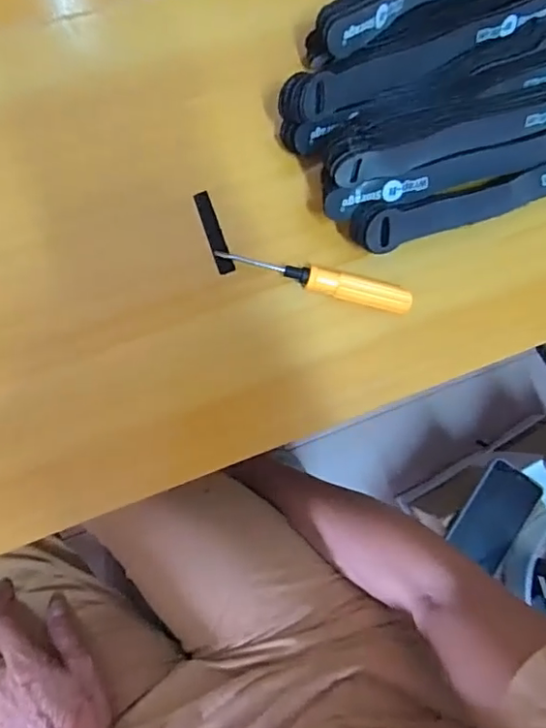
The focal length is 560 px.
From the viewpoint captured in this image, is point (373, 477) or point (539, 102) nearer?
point (539, 102)

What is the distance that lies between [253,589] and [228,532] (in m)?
0.047

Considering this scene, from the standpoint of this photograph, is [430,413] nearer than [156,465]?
No

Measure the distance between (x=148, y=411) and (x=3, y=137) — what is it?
0.610ft

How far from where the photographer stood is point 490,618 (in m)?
0.306

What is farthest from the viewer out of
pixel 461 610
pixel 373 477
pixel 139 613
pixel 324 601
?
pixel 373 477

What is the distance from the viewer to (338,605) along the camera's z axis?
16.87 inches

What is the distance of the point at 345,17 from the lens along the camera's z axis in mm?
334

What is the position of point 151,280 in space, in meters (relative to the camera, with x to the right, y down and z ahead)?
(-0.076, -0.052, 0.351)

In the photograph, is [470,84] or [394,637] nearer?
[470,84]

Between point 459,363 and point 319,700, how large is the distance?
0.768 ft

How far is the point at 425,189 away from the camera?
347 millimetres

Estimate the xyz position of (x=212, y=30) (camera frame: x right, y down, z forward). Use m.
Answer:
(-0.039, -0.212, 0.358)

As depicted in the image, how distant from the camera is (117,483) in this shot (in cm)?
34.7

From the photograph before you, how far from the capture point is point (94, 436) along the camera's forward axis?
0.346 metres

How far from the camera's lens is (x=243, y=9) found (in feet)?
1.186

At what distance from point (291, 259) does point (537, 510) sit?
1.796 feet

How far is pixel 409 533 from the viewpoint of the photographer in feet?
1.296

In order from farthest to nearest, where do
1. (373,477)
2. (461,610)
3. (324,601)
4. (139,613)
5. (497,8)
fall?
1. (373,477)
2. (139,613)
3. (324,601)
4. (497,8)
5. (461,610)

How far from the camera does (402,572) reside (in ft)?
1.280

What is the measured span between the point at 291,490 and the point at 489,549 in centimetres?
37.3

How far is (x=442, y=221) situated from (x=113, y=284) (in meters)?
0.211

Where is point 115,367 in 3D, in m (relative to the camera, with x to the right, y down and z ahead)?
(-0.098, 0.002, 0.349)
